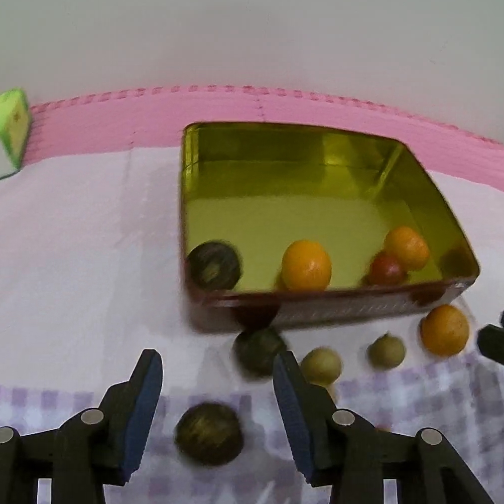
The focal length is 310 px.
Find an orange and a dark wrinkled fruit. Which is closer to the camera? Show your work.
Orange: pixel (304, 262), depth ≈ 20.0 cm
Dark wrinkled fruit: pixel (210, 437), depth ≈ 14.7 cm
Comparison: 14.7 < 20.0
Closer to the camera: dark wrinkled fruit
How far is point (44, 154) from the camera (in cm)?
30.5
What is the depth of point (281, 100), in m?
0.374
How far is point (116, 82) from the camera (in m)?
0.367
